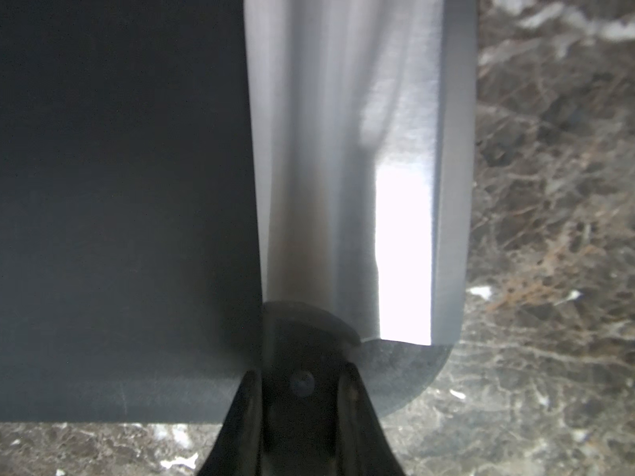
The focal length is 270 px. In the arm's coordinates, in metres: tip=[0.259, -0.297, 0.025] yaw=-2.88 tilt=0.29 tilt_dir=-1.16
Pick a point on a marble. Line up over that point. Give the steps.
Marble: pixel (549, 395)
Where the gripper would land: (290, 383)
Offset right in the picture ≈ 0.101 m
Offset up in the picture ≈ -0.010 m
Picture right, in the arm's axes = (cos(yaw), sin(yaw)) = (cos(-2.88), sin(-2.88)) = (-0.966, -0.259)
Picture up, in the arm's axes = (-sin(yaw), cos(yaw)) = (0.259, -0.966)
Move = offset right × picture right + offset up × picture up = 0.101 × (-0.966, -0.259) + (-0.010) × (0.259, -0.966) = (-0.100, -0.016) m
New position = tip + move = (0.259, -0.297) + (-0.100, -0.016) = (0.159, -0.313) m
Distance to move = √((-0.100)² + (-0.016)²) = 0.101 m
Lined up to begin with (within 0.02 m)? 0.101 ≥ 0.02, so no
